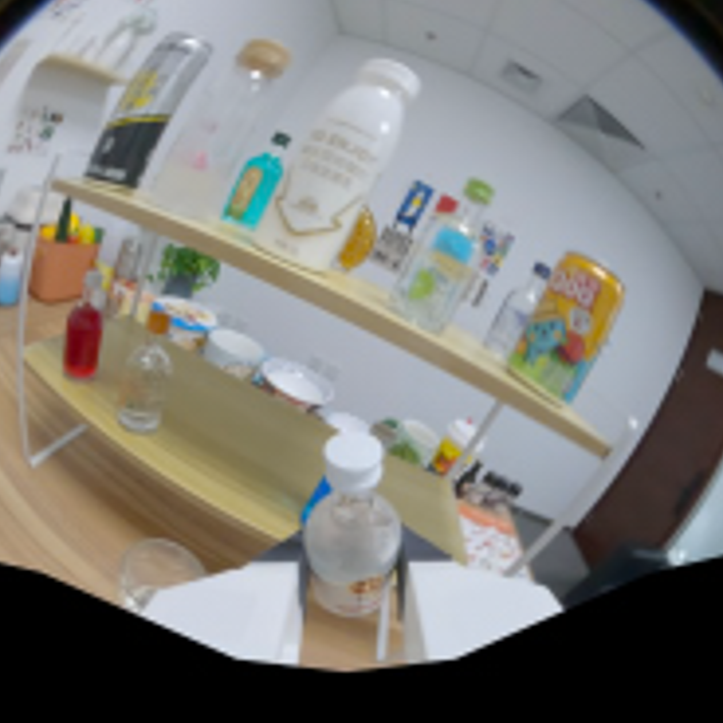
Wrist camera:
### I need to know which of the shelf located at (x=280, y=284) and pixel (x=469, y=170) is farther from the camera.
pixel (x=469, y=170)

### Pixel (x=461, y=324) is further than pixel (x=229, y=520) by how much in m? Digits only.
1.78

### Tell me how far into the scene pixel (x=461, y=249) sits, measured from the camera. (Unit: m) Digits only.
0.18

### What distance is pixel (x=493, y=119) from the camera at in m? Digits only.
1.63

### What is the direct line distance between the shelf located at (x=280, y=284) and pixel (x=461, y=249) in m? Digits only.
0.10

